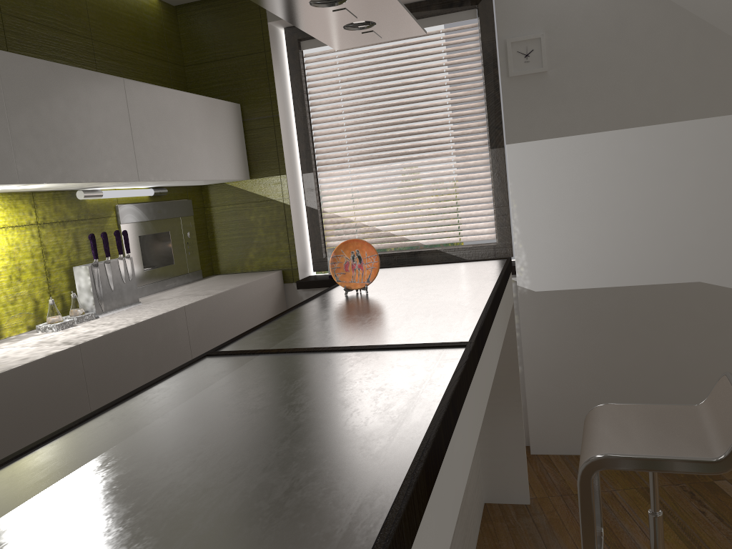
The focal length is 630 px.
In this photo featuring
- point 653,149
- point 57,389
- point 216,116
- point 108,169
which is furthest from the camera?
point 216,116

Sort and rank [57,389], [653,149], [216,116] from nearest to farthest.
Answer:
[57,389] < [653,149] < [216,116]

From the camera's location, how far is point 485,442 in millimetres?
2897

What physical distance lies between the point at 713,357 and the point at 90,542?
3.11 m

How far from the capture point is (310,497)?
2.46 ft

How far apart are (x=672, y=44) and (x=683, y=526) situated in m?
2.12

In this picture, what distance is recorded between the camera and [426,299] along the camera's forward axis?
77.8 inches

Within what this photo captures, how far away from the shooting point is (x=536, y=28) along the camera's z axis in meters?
3.07

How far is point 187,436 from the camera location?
1000mm

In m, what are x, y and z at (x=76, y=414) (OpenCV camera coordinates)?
(-0.95, 0.46, 2.08)

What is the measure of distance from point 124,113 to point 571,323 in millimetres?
2330

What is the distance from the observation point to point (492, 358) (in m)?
1.75

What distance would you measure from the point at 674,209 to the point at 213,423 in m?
2.68

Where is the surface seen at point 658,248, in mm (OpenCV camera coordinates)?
(1419, -126, 3073)

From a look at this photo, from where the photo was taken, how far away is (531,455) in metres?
3.38

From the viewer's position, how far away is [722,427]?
165 cm

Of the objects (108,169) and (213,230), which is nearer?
(108,169)

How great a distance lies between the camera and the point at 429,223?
3.67 meters

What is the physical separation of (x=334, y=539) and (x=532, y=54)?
2896 mm

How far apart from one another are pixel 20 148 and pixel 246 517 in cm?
184

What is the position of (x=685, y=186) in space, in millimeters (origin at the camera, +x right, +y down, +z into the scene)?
(1513, -418, 2999)

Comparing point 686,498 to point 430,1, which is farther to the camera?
point 430,1

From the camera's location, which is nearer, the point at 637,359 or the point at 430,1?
the point at 637,359
